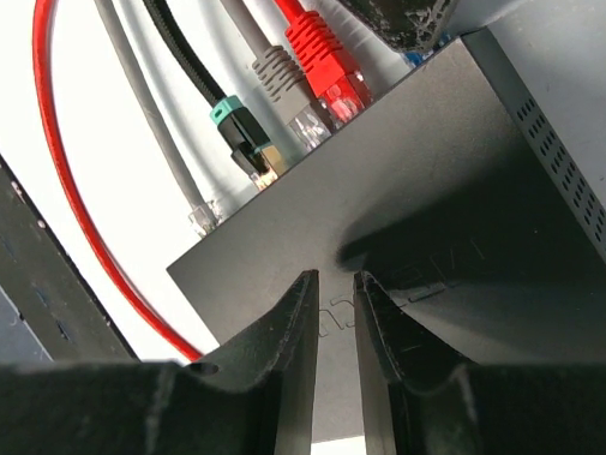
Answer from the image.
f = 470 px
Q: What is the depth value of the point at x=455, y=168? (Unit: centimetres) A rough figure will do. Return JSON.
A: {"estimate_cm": 12}
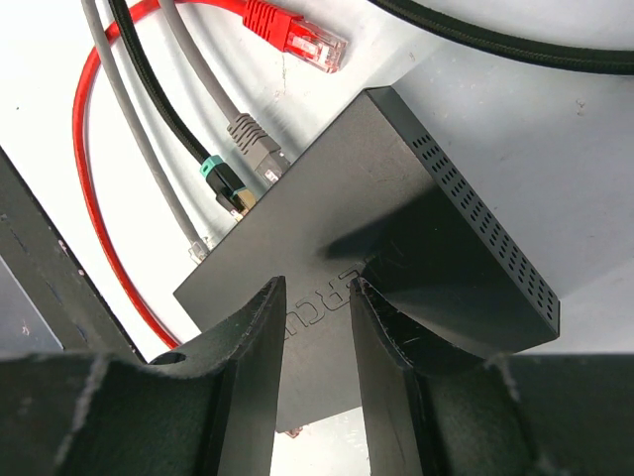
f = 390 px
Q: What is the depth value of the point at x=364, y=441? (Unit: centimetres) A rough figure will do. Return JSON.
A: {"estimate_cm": 22}
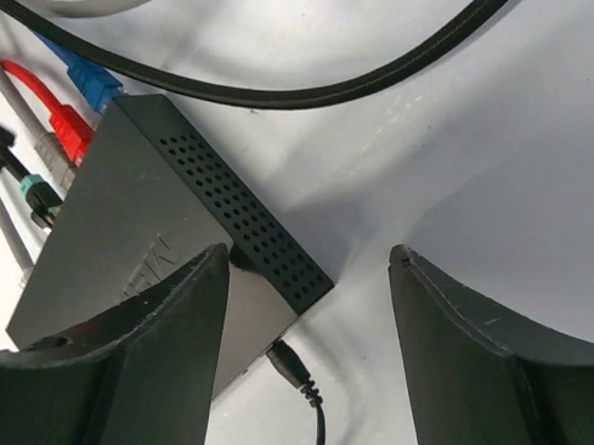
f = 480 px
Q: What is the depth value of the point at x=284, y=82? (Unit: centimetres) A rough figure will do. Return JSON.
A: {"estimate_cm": 16}
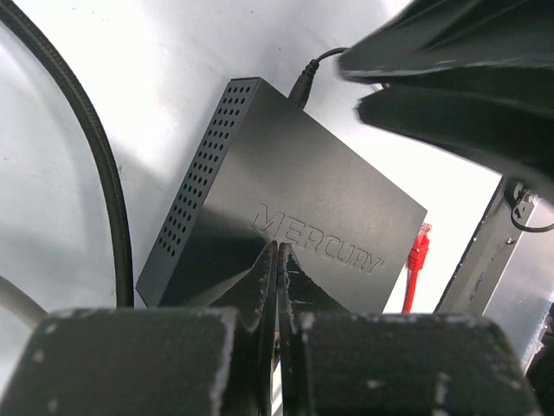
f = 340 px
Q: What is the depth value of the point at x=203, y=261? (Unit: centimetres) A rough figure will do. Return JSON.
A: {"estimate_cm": 13}
